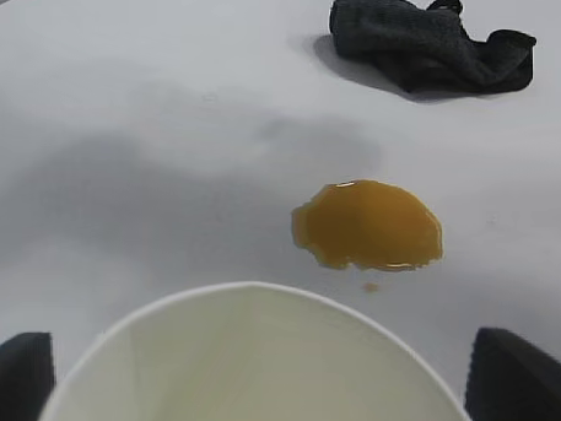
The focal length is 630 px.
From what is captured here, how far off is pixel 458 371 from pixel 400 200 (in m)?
0.086

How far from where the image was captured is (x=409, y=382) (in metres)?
0.130

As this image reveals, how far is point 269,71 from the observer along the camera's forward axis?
0.381 metres

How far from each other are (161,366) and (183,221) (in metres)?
0.129

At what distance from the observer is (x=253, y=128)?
323mm

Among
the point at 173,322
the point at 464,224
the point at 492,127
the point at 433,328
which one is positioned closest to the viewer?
the point at 173,322

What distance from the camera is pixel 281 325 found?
0.450ft

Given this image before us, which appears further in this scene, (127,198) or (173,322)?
(127,198)

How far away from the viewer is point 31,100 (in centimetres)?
31.7

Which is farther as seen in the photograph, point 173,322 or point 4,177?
point 4,177

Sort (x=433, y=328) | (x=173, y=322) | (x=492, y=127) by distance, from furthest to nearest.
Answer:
(x=492, y=127) > (x=433, y=328) > (x=173, y=322)

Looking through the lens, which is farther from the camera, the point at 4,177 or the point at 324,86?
the point at 324,86

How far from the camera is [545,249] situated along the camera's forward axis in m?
0.272

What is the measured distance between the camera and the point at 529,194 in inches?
12.04

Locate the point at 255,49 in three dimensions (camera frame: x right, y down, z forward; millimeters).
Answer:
(-16, -102, 407)

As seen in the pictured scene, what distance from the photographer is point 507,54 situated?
38.2 cm

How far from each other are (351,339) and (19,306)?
121 mm

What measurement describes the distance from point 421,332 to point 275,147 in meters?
0.127

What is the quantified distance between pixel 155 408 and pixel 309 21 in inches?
14.68

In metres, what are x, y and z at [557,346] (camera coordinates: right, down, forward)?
(0.097, 0.048, 0.225)

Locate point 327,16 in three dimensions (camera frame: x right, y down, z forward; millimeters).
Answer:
(34, -142, 471)

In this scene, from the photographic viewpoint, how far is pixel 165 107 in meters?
0.330

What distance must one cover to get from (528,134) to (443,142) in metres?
0.056
